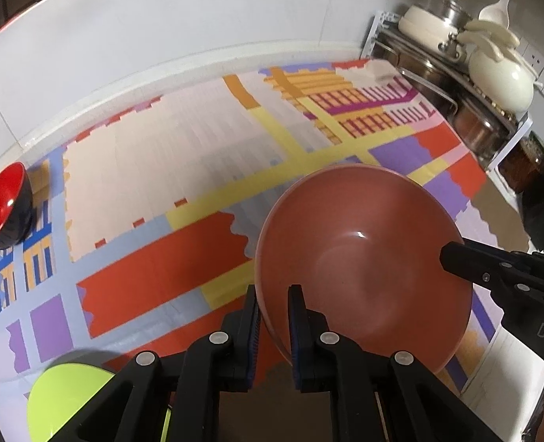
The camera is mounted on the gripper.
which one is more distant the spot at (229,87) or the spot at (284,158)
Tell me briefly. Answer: The spot at (229,87).
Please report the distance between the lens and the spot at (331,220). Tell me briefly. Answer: The depth is 144 mm.
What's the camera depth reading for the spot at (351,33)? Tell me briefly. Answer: It's 400 mm away.
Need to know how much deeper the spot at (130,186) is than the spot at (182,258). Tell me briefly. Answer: Depth difference is 31 mm.
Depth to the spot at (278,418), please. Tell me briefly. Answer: 146 mm, roughly.
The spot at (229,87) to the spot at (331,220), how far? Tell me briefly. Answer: approx 302 mm
